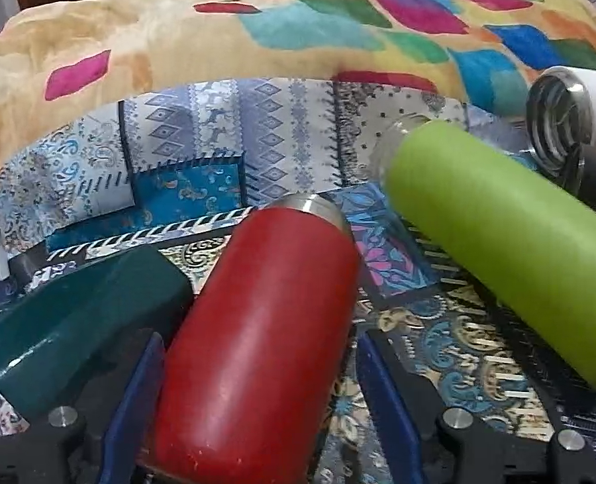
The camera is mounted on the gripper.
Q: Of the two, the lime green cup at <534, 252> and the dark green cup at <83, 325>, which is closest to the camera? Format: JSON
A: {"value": "dark green cup"}
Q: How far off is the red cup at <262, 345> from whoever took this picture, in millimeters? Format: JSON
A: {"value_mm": 120}
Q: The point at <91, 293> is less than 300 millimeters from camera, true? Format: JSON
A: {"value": true}
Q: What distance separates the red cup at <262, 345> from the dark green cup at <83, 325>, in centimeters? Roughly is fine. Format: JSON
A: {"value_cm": 6}
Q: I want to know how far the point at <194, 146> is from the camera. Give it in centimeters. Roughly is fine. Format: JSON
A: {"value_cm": 37}
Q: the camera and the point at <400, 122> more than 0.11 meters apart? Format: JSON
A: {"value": true}
